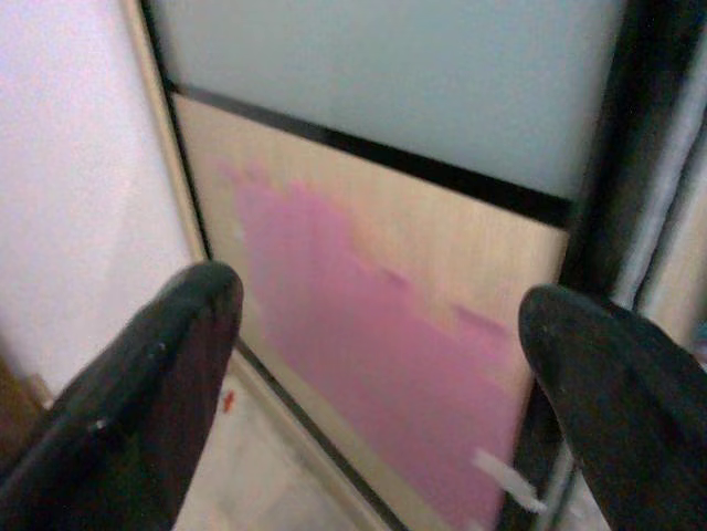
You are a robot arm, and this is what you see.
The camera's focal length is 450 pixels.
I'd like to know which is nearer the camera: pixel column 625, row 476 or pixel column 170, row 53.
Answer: Pixel column 625, row 476.
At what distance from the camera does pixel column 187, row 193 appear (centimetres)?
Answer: 95.1 centimetres.
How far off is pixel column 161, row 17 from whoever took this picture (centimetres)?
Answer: 73.3 centimetres.
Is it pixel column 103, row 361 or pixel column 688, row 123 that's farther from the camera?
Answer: Pixel column 688, row 123.
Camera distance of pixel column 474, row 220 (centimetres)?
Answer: 35.4 centimetres.
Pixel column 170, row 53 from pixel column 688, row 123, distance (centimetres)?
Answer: 77.0 centimetres.
